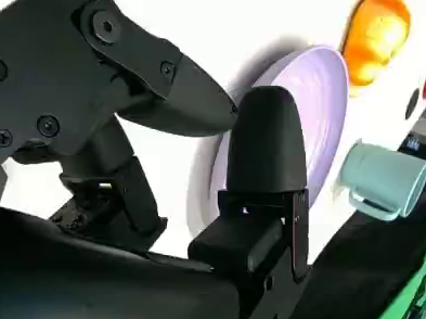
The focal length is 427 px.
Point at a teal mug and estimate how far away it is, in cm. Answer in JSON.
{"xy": [386, 179], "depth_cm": 53.9}
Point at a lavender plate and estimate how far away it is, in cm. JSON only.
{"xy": [323, 104], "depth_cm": 40.8}
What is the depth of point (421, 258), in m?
1.02
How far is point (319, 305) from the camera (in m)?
0.96
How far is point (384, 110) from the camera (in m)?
0.63
